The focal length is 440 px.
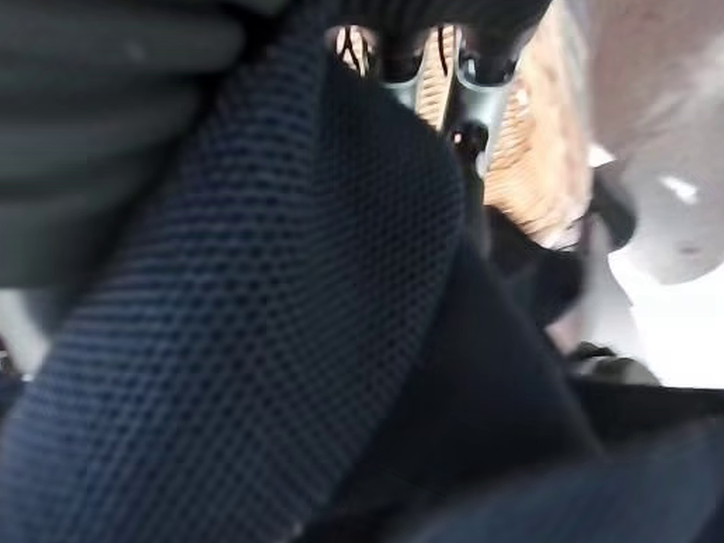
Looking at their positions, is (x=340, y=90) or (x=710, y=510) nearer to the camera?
(x=340, y=90)

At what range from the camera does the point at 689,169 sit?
21.92 inches

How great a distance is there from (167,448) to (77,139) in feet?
0.12

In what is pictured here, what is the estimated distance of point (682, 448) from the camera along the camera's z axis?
3.27 inches

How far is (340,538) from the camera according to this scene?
0.196 ft

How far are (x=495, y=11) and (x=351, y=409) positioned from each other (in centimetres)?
7.9

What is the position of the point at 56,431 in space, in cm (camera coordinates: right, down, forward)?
(-3.5, 1.8, 4.9)

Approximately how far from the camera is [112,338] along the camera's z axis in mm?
50

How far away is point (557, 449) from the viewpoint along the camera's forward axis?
0.220 feet

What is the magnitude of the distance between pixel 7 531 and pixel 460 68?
13.3 cm

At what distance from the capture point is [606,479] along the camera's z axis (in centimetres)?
7.2

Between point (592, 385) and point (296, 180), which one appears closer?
point (296, 180)

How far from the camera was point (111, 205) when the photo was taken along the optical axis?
5.3 cm

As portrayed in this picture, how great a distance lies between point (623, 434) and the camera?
0.267 ft

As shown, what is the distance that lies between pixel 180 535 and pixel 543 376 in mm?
56

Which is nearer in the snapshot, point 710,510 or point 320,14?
point 320,14

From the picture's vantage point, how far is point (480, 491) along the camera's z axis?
61 millimetres

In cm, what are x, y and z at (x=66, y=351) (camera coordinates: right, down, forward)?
(-3.5, 1.0, 5.1)

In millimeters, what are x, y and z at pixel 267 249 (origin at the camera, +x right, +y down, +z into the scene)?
(-11, -3, 53)

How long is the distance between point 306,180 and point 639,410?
7.8cm
